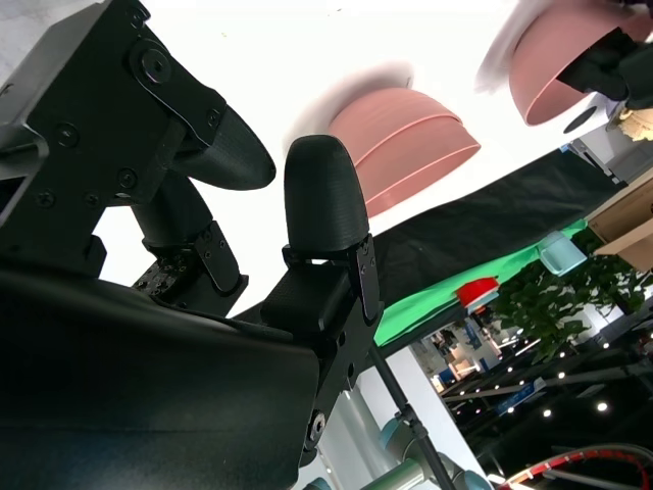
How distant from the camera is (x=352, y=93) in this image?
1.013 ft

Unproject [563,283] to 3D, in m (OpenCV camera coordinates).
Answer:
(1.829, 0.273, 3.117)

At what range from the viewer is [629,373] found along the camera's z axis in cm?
354.7

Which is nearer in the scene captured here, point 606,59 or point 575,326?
point 606,59

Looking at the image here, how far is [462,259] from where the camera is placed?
2.840 ft

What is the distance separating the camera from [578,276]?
3.117m

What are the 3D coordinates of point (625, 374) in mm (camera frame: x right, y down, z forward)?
(2661, 1129, 3566)

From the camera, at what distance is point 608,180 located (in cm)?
95.0

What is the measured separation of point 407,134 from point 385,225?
1.088 feet

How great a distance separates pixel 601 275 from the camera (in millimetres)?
3135

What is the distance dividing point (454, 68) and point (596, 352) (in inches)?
175.74

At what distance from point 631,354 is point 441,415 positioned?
287.0cm

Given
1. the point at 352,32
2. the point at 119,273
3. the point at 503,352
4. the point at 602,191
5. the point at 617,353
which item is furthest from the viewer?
the point at 503,352

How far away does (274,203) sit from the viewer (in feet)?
1.297

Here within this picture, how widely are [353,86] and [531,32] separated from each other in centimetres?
17.8

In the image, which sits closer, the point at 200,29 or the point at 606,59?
the point at 200,29

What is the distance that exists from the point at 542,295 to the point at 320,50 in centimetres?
335.8

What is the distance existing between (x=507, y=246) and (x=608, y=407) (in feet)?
12.541

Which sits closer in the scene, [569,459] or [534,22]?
[534,22]

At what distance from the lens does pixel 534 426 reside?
398.6cm

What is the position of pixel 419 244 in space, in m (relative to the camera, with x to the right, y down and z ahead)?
(0.196, -0.008, 0.875)

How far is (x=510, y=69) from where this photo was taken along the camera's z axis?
38.4 centimetres

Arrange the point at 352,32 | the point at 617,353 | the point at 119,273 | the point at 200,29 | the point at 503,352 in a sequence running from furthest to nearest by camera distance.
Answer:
the point at 503,352
the point at 617,353
the point at 119,273
the point at 352,32
the point at 200,29
